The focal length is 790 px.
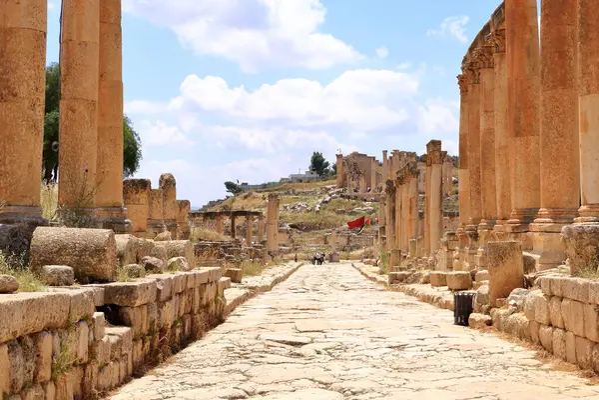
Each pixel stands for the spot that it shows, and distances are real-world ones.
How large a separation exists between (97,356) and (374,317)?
26.5 ft

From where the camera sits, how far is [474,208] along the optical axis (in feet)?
75.7

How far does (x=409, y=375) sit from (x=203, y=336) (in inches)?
169

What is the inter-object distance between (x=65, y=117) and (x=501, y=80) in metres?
11.6

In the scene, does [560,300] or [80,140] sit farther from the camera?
[80,140]

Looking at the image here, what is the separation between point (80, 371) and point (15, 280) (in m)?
0.98

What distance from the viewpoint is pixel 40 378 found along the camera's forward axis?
5.53 meters

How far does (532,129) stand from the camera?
1659 centimetres

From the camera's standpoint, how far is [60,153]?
12.5 meters

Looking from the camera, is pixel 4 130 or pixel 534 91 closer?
pixel 4 130

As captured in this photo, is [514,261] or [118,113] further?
[118,113]

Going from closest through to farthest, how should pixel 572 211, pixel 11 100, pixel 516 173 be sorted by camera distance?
pixel 11 100 → pixel 572 211 → pixel 516 173

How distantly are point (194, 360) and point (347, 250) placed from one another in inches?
2538

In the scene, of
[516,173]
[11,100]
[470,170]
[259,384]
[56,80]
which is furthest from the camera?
[56,80]

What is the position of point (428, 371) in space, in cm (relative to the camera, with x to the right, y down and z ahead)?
(135, 179, 828)

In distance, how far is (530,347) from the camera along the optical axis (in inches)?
380

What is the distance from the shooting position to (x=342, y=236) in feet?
252

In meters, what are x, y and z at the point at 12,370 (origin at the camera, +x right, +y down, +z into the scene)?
(-1.83, 1.09, 5.06)

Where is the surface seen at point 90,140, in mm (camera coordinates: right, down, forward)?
(-3300, -937, 12500)

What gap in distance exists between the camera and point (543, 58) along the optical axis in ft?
46.0

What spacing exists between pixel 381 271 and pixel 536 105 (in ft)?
51.4

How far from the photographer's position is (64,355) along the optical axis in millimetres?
5934

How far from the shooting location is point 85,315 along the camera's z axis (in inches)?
256
